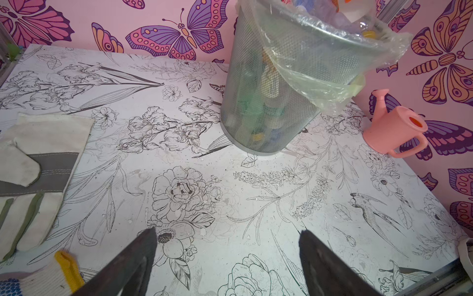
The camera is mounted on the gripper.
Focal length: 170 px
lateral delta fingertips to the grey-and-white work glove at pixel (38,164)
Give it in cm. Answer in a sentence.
The sideways correction needed to align the end effector with the grey-and-white work glove at pixel (38,164) is 33.5 cm to the left.

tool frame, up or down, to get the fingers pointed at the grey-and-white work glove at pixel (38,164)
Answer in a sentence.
For pointing at the grey-and-white work glove at pixel (38,164), the required vertical shift in the gripper frame is down.

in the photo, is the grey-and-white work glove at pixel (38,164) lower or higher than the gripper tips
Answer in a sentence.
The grey-and-white work glove at pixel (38,164) is higher in the photo.

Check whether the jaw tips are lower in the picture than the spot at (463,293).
No.

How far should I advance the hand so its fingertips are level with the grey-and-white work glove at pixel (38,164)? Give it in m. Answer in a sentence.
The along-axis distance from the fingertips to the grey-and-white work glove at pixel (38,164) works out to 0.184 m.

